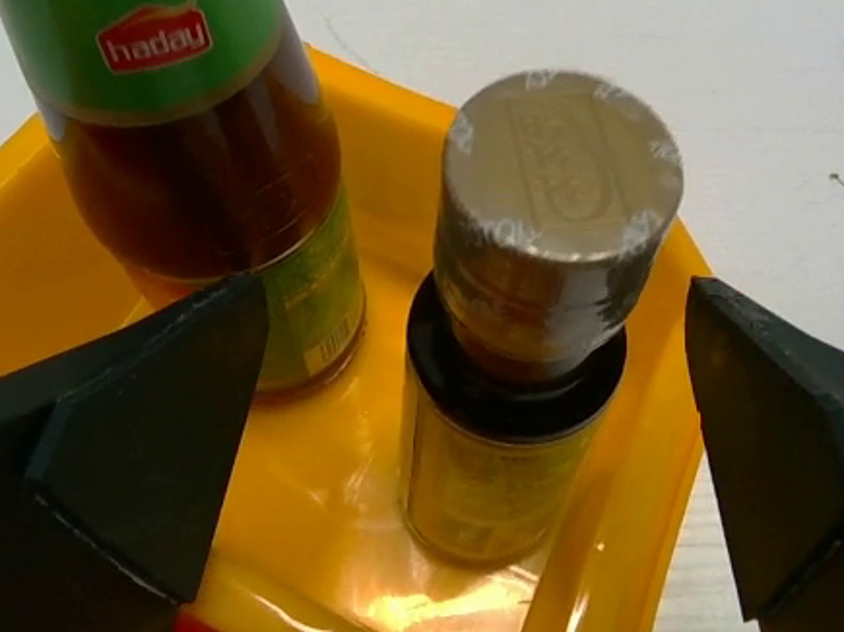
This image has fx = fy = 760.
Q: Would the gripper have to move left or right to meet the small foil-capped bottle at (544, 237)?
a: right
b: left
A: a
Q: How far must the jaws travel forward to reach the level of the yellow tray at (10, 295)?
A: 1.3 cm.
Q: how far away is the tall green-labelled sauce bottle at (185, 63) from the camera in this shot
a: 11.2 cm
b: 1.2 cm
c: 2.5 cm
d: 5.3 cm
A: a
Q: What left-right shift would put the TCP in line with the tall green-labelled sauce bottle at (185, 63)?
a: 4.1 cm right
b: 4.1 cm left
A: b
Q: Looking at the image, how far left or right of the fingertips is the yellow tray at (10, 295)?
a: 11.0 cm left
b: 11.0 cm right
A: a
